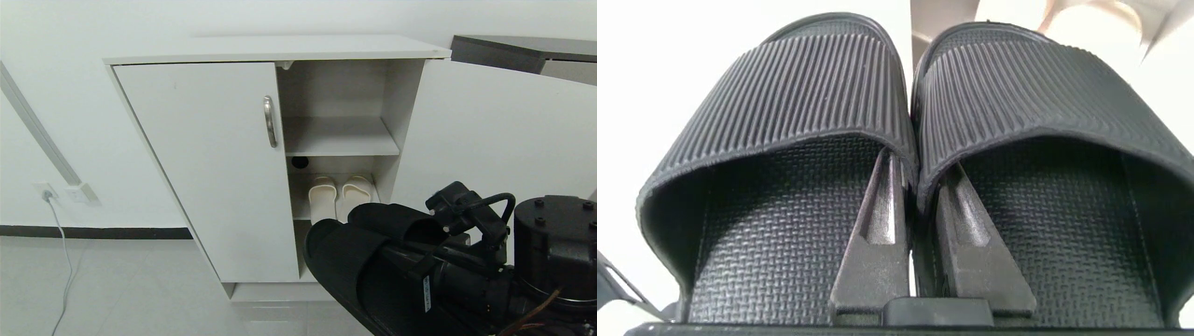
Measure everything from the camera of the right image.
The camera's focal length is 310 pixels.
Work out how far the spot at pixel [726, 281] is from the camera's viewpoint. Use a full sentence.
The distance between the camera and the spot at pixel [726, 281] comes out to 9.8 cm.
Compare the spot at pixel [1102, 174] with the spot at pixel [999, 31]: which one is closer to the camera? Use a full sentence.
Between the spot at pixel [1102, 174] and the spot at pixel [999, 31], the lens is nearest to the spot at pixel [1102, 174].
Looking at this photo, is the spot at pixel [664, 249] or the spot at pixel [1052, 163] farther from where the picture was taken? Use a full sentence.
Of the spot at pixel [664, 249] and the spot at pixel [1052, 163], the one sitting further away is the spot at pixel [1052, 163].
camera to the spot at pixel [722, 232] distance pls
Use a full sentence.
The range from the camera to the spot at pixel [722, 232] is 10.7 cm.
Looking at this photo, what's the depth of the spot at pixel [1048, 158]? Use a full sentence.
The distance between the lens and the spot at pixel [1048, 158] is 11.7 cm.
